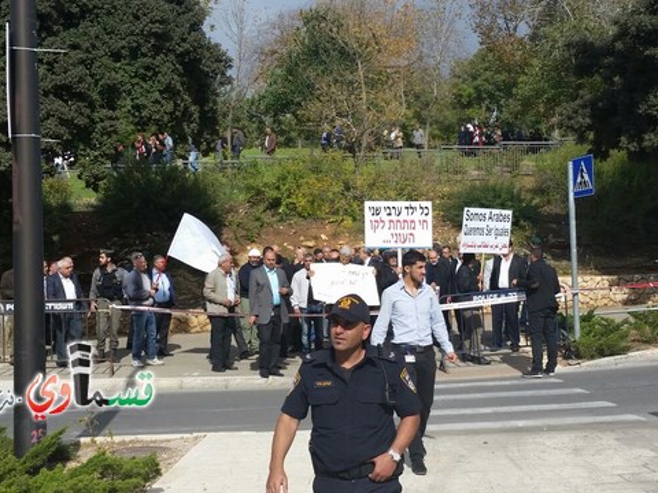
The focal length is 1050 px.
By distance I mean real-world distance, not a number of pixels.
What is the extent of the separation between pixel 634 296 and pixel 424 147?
1526 cm

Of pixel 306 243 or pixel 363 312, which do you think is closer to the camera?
pixel 363 312

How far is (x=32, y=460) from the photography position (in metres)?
8.42

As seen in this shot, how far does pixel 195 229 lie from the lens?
18.4m

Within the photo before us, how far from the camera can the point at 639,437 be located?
10.8 meters

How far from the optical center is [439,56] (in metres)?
50.9

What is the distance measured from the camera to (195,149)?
29.8 meters

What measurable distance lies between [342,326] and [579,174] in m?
12.0

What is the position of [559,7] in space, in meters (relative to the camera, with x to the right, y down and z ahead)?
(10.12, -10.48, 45.69)

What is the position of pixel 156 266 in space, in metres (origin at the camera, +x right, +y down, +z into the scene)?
(-2.90, 0.34, 17.74)

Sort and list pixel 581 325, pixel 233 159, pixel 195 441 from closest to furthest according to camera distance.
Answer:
pixel 195 441
pixel 581 325
pixel 233 159

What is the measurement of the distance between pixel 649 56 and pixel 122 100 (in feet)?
39.5

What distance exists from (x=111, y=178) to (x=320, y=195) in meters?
5.88

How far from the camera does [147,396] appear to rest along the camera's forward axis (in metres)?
9.82

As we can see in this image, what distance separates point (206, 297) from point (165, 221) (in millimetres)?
10411

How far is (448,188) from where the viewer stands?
1223 inches

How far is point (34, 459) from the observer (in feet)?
27.8

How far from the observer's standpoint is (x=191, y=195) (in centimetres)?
2713

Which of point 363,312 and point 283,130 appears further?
point 283,130

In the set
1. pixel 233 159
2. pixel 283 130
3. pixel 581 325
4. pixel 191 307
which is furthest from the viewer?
pixel 283 130

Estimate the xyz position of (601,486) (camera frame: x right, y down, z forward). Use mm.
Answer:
(2323, 2054, 8896)

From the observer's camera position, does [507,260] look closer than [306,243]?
Yes

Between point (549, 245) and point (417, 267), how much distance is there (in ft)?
64.6
